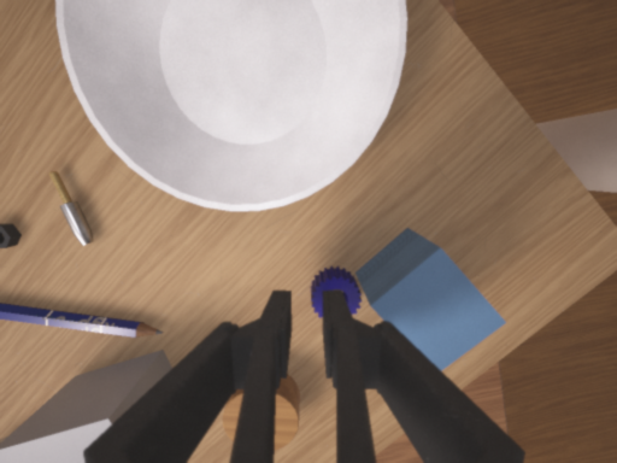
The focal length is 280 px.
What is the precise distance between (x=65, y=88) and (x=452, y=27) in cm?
20.1

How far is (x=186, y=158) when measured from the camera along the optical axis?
0.461 ft

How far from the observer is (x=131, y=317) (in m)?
0.176

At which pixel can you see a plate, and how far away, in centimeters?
(235, 89), 14.2 centimeters

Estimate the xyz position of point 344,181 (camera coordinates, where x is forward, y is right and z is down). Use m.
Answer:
(0.157, 0.020, -0.028)

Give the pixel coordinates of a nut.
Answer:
(10,235)

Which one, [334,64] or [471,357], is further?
[471,357]

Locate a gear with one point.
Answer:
(335, 282)

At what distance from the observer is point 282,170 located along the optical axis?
0.463 ft

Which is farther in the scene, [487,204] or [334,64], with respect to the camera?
[487,204]

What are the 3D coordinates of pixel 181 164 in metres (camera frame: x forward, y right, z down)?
(0.139, -0.063, -0.033)

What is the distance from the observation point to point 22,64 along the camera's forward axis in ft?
0.470

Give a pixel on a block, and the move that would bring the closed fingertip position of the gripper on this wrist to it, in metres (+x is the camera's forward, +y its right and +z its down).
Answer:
(428,298), offset (-0.018, 0.055, -0.010)

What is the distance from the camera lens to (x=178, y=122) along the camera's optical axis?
5.64 inches

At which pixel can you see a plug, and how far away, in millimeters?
(72, 212), 153 millimeters

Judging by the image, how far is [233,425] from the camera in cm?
16.9

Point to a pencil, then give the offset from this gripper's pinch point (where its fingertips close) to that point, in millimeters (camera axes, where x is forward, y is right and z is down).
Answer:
[75,321], offset (21, -138, 12)

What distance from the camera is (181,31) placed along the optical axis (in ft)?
0.447

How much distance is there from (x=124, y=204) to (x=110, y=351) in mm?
99

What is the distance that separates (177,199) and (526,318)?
0.225 m

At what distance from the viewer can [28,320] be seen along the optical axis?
0.166m

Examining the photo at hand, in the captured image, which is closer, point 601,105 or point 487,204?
point 487,204

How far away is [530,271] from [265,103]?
0.183 m
